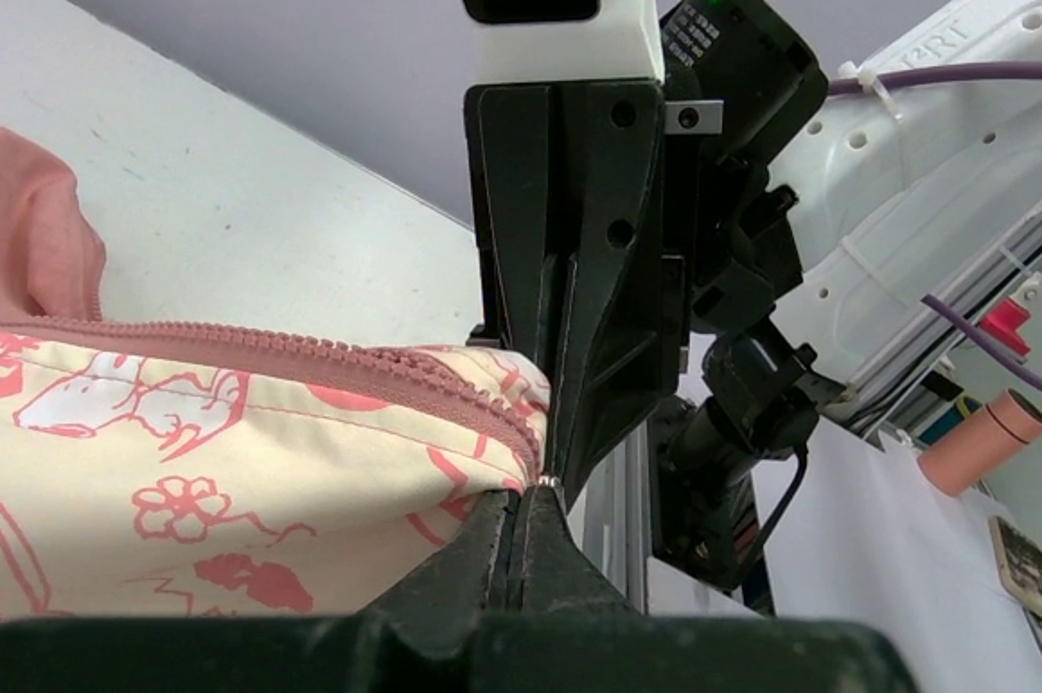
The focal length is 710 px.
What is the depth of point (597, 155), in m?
0.195
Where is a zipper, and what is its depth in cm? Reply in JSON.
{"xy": [401, 377], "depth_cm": 13.9}
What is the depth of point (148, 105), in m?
0.538
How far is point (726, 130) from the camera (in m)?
0.274
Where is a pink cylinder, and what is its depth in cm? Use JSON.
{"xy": [1006, 424], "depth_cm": 79.1}
